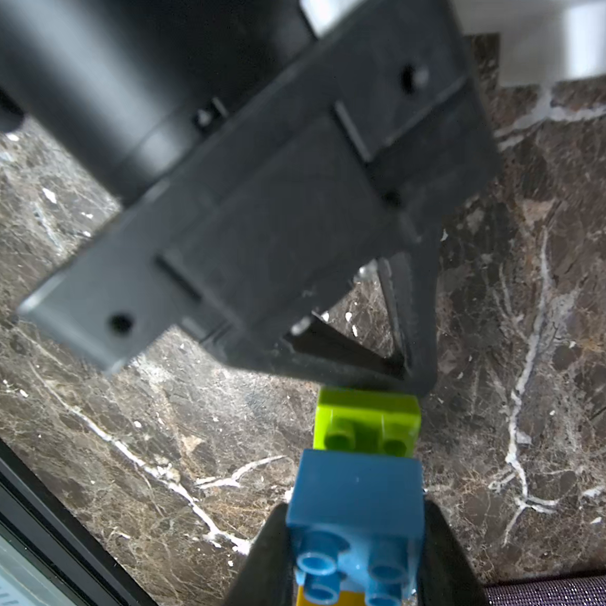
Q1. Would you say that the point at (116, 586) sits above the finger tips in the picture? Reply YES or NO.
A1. NO.

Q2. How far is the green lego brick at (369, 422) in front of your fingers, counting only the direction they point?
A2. I'd say 0.018 m.

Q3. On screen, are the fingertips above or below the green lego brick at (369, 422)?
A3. The fingertips appear below the green lego brick at (369, 422) in the frame.

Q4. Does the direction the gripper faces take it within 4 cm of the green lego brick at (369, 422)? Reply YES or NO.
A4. YES.

